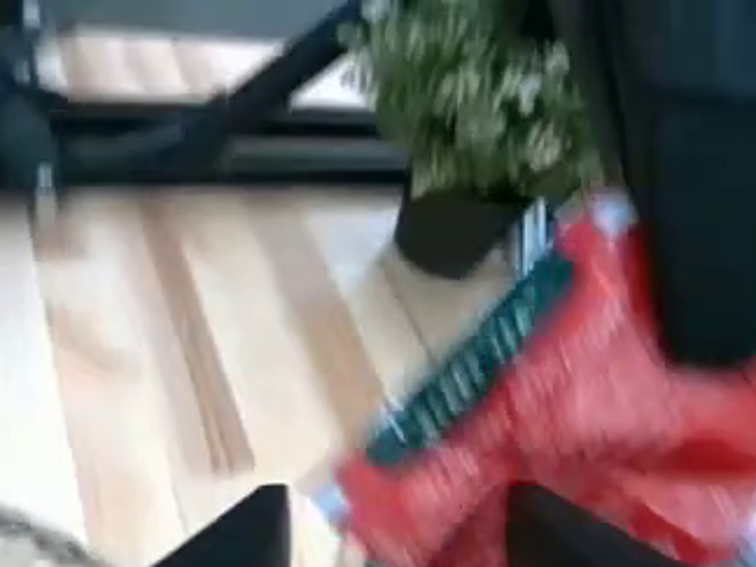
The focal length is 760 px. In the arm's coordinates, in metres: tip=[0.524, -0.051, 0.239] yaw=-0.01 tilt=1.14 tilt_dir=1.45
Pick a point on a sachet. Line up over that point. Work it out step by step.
Sachet: at (607, 439)
Where the gripper would land: (403, 521)
Error right in the picture ≈ 0.026 m
Error up in the picture ≈ 0.007 m
Picture right, in the arm's axes = (cos(yaw), sin(yaw)) = (cos(-0.01), sin(-0.01)) = (1.000, -0.010)
Picture up, in the arm's axes = (-sin(yaw), cos(yaw)) = (0.010, 1.000)
Move = error right × picture right + error up × picture up = 0.026 × (1.000, -0.010) + 0.007 × (0.010, 1.000) = (0.026, 0.007) m
Goal = tip + move = (0.524, -0.051) + (0.026, 0.007) = (0.550, -0.044) m
Length of the move = √(0.026² + 0.007²) = 0.027 m
Lined up before the move (within 0.02 m)? 0.027 ≥ 0.02, so no
